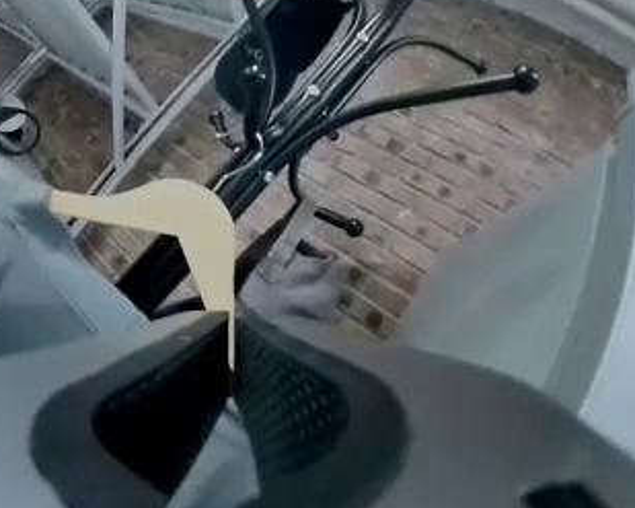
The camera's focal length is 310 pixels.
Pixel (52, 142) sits 86 centimetres from the camera.
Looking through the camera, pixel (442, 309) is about 47 centimetres away.
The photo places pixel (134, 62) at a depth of 91 centimetres.
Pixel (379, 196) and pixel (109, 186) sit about 73 centimetres from each other.
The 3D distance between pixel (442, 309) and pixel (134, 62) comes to 128 centimetres.
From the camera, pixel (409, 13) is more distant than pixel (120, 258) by 14 centimetres.
